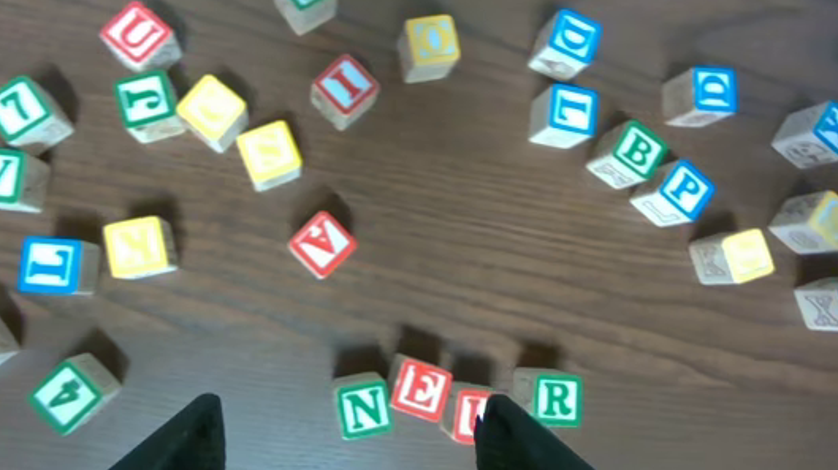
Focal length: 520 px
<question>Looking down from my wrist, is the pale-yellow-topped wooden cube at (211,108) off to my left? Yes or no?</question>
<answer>yes</answer>
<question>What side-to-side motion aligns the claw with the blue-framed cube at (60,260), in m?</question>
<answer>left by 0.157 m</answer>
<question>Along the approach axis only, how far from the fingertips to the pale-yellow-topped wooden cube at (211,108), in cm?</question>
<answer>23.1 cm</answer>
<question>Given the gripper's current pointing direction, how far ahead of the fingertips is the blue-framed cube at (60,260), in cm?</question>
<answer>17.7 cm</answer>
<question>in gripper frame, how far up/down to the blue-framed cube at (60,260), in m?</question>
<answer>down by 0.060 m</answer>
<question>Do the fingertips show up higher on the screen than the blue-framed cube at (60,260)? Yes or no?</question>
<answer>no</answer>
